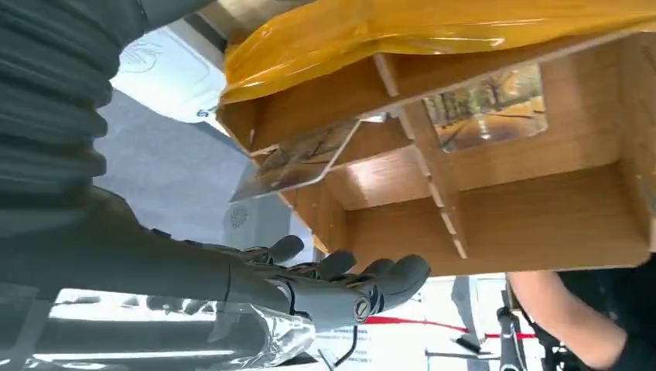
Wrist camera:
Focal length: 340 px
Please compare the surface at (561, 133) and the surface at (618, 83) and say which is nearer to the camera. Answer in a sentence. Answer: In the comparison between the surface at (561, 133) and the surface at (618, 83), the closer to the camera is the surface at (618, 83).
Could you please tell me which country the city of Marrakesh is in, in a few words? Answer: It is in Morocco.
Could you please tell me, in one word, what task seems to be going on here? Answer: Sorting
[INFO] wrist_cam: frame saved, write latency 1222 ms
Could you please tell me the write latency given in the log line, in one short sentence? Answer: The write latency was 1222 ms.
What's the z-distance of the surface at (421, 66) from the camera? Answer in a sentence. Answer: From the lens, the surface at (421, 66) is about 15.5 cm away.
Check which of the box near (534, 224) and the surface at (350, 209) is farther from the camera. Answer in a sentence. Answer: Of the two, the box near (534, 224) and the surface at (350, 209), the farther is the surface at (350, 209).
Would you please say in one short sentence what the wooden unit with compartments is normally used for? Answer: It is normally used for storing small items in separate spaces.
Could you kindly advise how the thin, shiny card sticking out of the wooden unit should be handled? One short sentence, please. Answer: Please hold it gently by its edges to avoid bending or smudging it.
